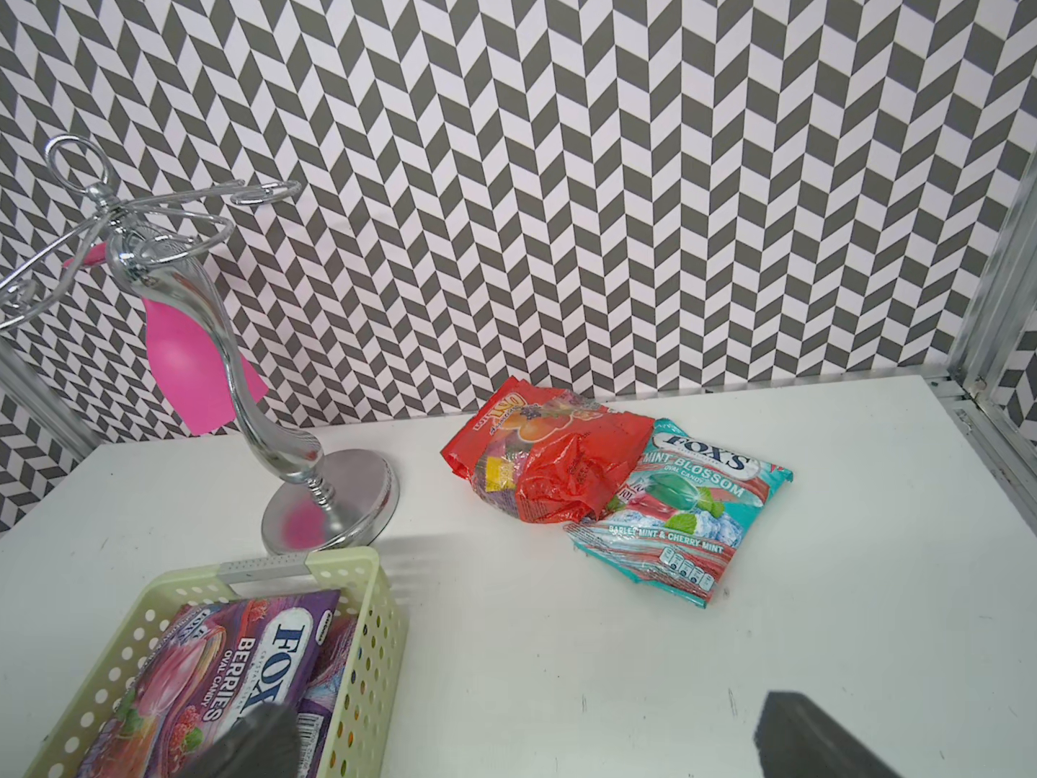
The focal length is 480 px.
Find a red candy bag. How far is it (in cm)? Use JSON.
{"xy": [545, 455], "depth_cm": 43.4}
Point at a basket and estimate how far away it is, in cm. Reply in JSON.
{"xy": [344, 569], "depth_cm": 36.5}
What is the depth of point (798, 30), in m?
0.348
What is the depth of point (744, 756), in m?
0.296
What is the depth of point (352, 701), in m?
0.299
